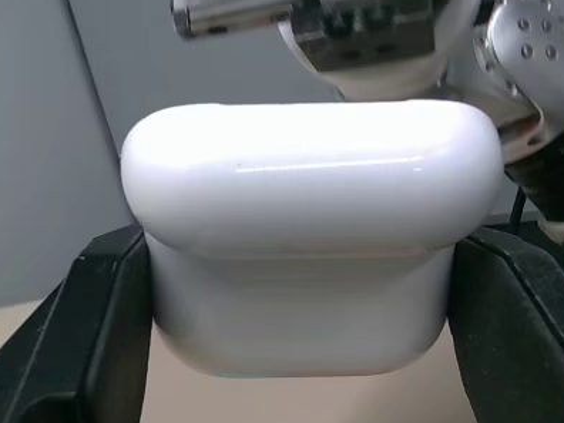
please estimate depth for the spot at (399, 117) approximately 7.6 centimeters
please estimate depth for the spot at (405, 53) approximately 17.1 centimeters
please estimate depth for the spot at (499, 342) approximately 7.8 centimeters
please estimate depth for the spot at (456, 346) approximately 9.2 centimeters
